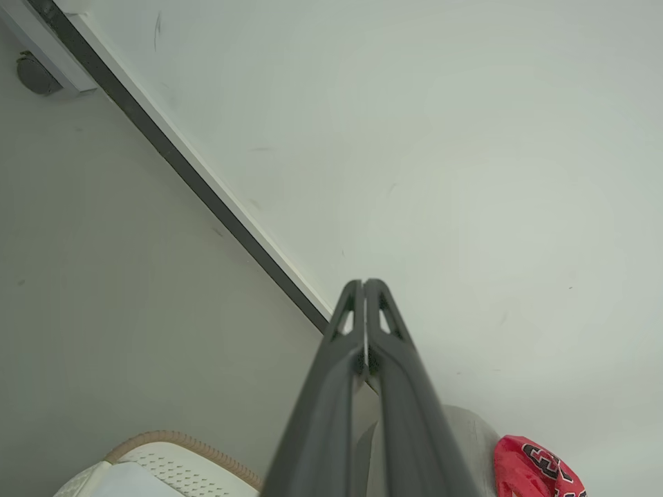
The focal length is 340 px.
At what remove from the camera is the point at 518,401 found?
89.5 cm

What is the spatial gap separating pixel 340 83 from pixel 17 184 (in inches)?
20.04

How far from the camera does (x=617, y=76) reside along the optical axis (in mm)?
497

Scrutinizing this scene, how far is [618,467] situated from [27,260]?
1.597 m

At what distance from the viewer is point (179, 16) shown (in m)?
0.596

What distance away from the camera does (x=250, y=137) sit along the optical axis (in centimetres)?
67.8

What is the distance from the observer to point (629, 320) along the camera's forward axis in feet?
2.290

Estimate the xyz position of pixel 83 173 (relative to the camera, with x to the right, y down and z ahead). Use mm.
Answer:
(-406, -123, 577)

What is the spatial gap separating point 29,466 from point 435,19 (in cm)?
79.8

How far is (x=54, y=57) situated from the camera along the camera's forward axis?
0.532m

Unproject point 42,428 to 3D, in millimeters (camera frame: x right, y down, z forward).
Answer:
(-340, 211, 392)

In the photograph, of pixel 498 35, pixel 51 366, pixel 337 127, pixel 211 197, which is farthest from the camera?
pixel 211 197

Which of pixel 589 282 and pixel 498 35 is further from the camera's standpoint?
pixel 589 282

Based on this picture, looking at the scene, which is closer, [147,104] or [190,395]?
[190,395]

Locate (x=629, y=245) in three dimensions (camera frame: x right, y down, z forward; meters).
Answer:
(0.602, -0.007, 0.620)

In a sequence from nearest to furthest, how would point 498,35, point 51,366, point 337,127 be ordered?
point 51,366
point 498,35
point 337,127

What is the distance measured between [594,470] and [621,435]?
8.21 inches

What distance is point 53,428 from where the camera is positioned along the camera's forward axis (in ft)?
1.312

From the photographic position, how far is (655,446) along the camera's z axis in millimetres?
877

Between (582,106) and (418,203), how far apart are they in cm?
31.9

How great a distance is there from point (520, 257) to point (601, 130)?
0.274 m

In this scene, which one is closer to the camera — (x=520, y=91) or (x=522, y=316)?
(x=520, y=91)

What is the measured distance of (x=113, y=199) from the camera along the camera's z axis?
600 mm
